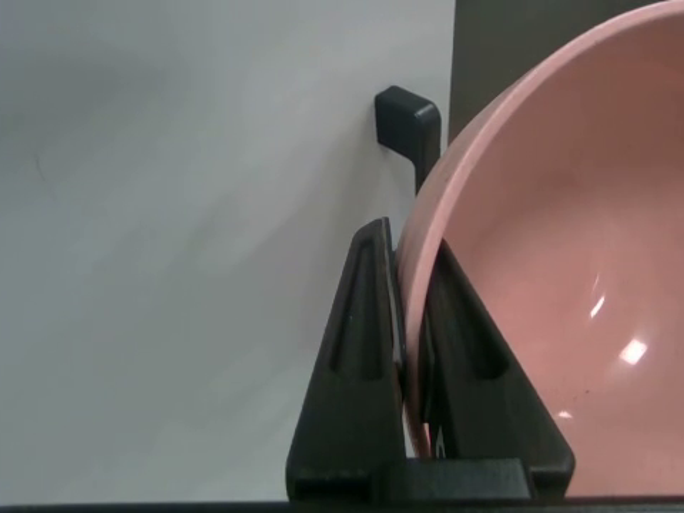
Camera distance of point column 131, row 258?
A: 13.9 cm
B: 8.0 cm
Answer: A
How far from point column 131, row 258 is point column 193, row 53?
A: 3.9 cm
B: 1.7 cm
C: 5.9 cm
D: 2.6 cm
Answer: C
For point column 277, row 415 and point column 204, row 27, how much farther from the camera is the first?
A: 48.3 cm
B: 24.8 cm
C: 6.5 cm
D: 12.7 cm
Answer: D
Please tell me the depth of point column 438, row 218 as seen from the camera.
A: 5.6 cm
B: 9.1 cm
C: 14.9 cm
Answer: B
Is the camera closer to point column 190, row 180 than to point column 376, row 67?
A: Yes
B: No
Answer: A
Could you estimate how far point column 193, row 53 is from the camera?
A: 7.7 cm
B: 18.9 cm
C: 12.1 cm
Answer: C
